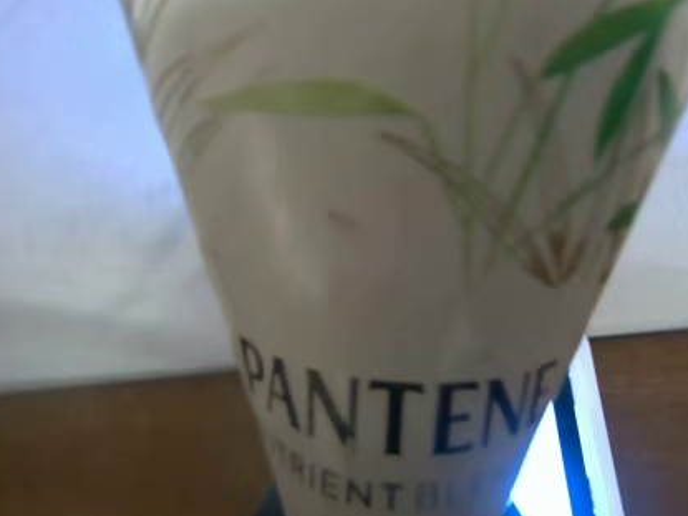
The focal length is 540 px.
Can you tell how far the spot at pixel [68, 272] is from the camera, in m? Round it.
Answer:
0.30 m
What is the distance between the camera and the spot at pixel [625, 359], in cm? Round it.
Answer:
24 cm
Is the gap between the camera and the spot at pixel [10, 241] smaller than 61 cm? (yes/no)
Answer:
Yes
